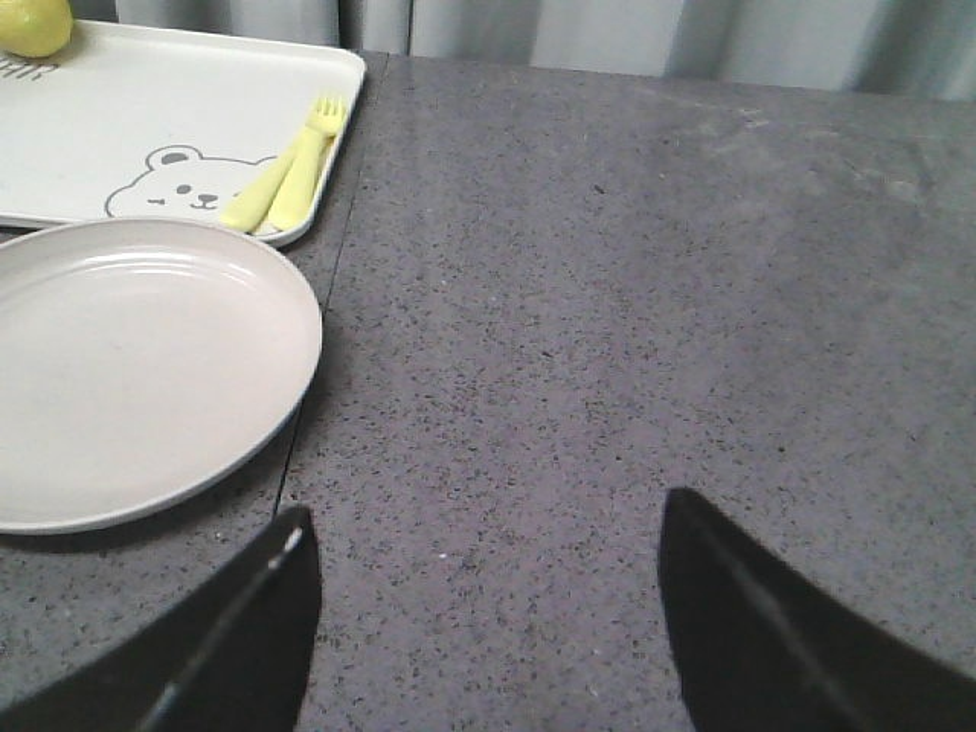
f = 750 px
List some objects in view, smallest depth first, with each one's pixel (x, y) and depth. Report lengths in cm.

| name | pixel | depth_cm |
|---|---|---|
| white plate | [144, 360] | 37.8 |
| yellow fork | [293, 200] | 46.9 |
| white tray | [124, 119] | 53.4 |

